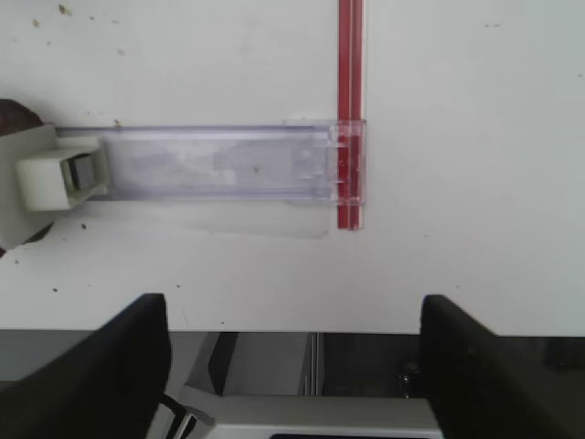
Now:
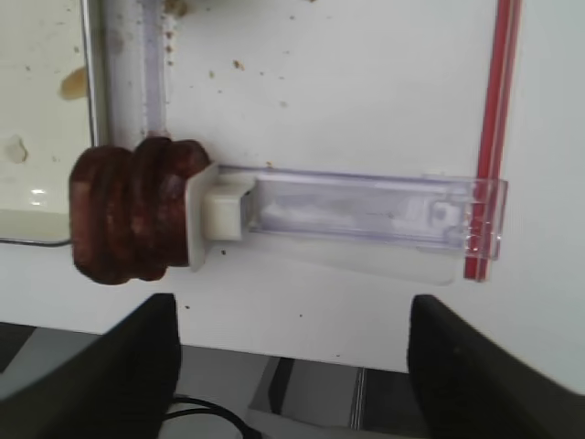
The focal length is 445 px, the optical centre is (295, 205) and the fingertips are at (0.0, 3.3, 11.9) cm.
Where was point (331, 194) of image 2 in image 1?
[189, 150]
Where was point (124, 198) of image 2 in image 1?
out of view
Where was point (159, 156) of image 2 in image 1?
out of view
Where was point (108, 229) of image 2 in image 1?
out of view
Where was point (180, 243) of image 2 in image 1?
out of view
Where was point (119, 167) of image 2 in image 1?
out of view
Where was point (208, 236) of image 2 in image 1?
[28, 208]
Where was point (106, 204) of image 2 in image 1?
out of view
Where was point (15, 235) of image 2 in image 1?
out of view
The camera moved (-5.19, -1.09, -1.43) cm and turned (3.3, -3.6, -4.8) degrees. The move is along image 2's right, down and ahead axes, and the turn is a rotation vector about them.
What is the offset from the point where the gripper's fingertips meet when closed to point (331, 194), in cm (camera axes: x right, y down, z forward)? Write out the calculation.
Same point in image 1: (189, 150)
Lens distortion: small
With the camera's turn undone = (189, 150) rotated by (-3.3, 3.6, 4.8) degrees = (222, 169)
Parallax in x = 222 - 331 = -109 px
Pixels from centre = 222 - 295 = -73 px
Depth = (focal length * move right - pixels from centre * move ahead) / parallax = (445 * (-5.19) - (-73) * (-1.43)) / (-109) = (-2309.55 - 104.39) / (-109) = -2413.94 / (-109) = 22.1 cm
Right of the camera = (x - centre x) * depth / focal length = (331 - 295) * 22.1 / 445 = 1.8 cm
Down from the camera = (y - centre y) * depth / focal length = (194 - 205) * 22.1 / 445 = -0.5 cm
From the fingertips = (right, down, depth) - fingertips = (1.8, -0.5, 22.1) - (0.0, 3.3, 11.9) = (1.8, -3.8, 10.2) cm
Would closing now pinch that exact spot? no
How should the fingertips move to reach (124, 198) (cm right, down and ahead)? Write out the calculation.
Same point in image 1: out of view, so can't triangulate
Depth by eye: about 17.5 cm
Right of the camera = (x - centre x) * depth / focal length = (124 - 295) * 17.5 / 445 = -6.7 cm
Down from the camera = (y - centre y) * depth / focal length = (198 - 205) * 17.5 / 445 = -0.3 cm
From the fingertips = (right, down, depth) - fingertips = (-6.7, -0.3, 17.5) - (0.0, 3.3, 11.9) = (-6.7, -3.6, 5.6) cm
Would closing now pinch that exact spot? no
